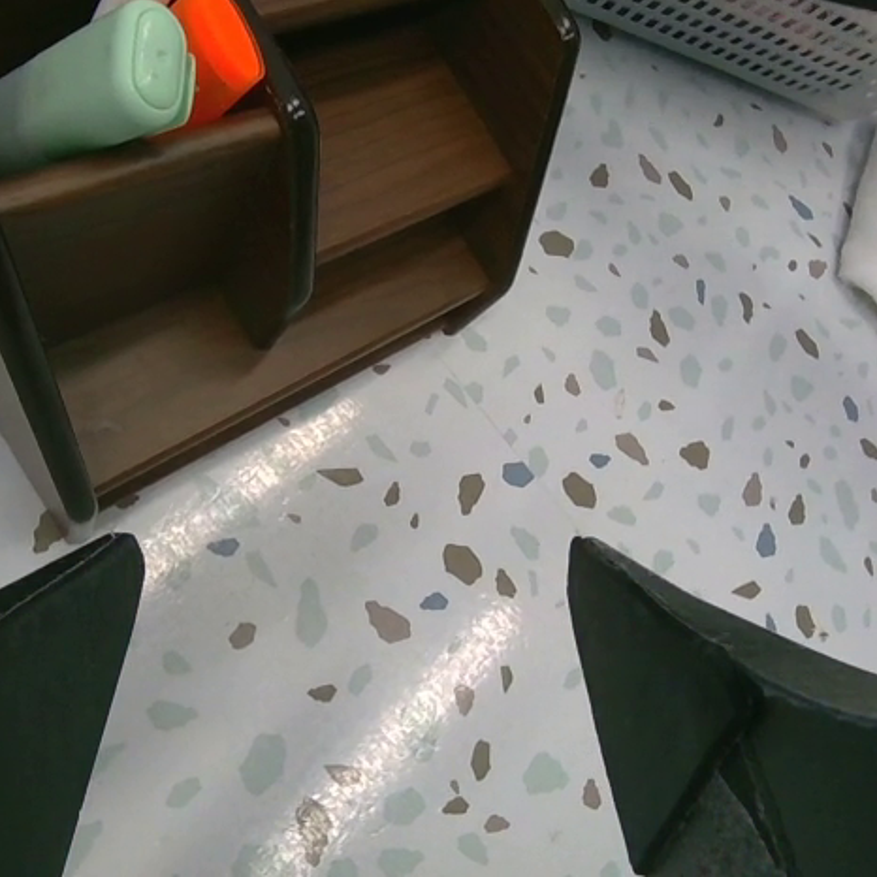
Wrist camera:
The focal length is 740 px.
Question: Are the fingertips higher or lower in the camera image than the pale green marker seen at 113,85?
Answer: In the camera image, the fingertips appear lower than the pale green marker seen at 113,85.

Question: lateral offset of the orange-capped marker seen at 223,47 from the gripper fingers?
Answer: It comes to 2.8 centimeters to the left.

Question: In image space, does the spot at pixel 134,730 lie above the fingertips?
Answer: No.

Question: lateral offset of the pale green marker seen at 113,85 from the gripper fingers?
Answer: It comes to 4.3 centimeters to the left.

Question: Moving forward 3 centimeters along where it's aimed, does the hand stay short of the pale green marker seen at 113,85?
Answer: Yes.

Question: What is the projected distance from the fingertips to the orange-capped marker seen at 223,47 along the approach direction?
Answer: Approx. 8.8 centimeters.

